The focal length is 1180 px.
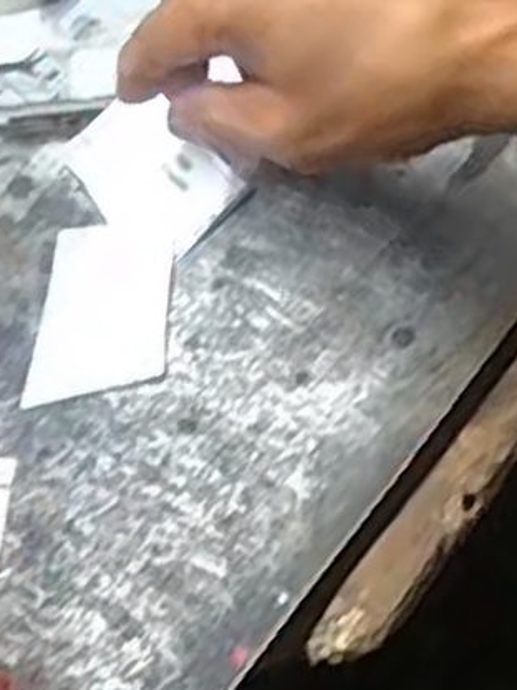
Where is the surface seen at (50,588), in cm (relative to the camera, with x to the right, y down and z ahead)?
(-6.4, 7.5, 37.8)

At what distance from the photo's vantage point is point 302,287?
1.339 feet

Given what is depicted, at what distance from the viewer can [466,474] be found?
14.69 inches

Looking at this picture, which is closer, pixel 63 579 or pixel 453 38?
pixel 453 38

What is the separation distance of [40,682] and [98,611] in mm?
26

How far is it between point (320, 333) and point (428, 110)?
3.88 inches

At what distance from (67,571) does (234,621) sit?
0.188 feet

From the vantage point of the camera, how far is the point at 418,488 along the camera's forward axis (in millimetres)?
373

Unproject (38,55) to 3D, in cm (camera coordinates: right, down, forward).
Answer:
(-8.8, -11.7, 47.8)

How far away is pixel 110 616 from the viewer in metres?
0.369

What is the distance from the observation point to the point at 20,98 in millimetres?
467

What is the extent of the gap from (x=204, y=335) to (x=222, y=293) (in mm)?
17

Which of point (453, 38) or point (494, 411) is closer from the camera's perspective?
point (453, 38)

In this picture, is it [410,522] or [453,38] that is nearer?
[453,38]

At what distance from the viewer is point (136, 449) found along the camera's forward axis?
1.289 ft

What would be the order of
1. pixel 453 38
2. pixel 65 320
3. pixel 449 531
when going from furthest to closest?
1. pixel 65 320
2. pixel 449 531
3. pixel 453 38

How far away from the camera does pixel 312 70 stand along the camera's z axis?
0.334m

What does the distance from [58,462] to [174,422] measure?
0.131 ft

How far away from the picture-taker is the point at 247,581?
1.195 ft

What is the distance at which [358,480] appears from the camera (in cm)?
37.1

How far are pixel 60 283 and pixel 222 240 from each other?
6.0cm

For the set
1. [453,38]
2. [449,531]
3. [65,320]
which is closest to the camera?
[453,38]

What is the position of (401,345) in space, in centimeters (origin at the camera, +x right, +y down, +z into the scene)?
(4.7, 0.0, 38.9)
